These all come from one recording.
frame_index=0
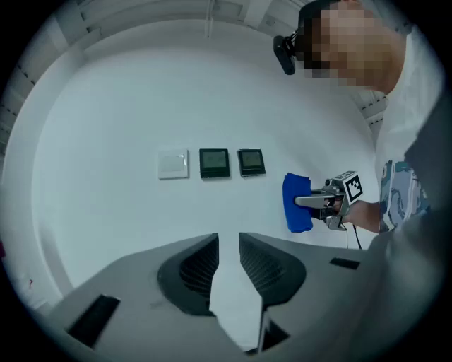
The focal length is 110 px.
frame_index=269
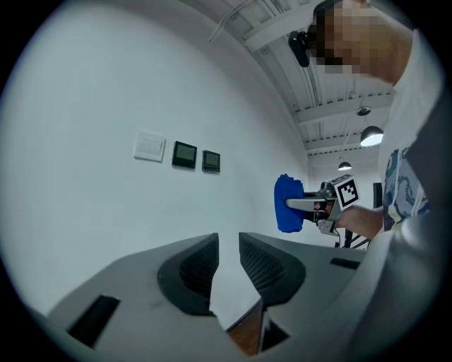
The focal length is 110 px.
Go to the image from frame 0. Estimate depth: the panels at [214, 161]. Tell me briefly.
0.315 meters.
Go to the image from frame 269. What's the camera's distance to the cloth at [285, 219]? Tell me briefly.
Looks like 0.252 meters.
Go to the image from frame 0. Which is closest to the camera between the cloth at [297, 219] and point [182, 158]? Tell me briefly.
It's the cloth at [297, 219].
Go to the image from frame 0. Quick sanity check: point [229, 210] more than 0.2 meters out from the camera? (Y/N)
Y
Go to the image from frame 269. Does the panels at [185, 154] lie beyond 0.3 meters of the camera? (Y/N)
Y
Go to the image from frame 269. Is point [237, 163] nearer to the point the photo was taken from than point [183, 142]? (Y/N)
N
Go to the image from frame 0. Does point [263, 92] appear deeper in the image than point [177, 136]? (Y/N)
Y
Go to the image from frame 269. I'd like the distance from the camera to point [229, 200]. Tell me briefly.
Close to 0.529 meters.
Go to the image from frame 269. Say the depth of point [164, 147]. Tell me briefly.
Around 0.340 meters.
